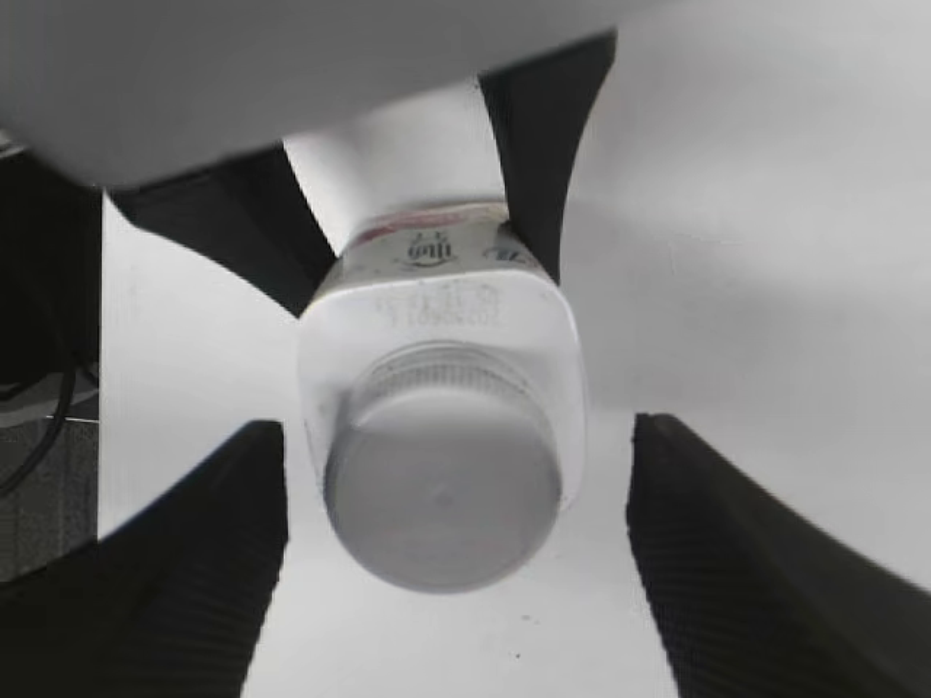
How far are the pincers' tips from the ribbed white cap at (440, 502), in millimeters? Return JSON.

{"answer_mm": 9}

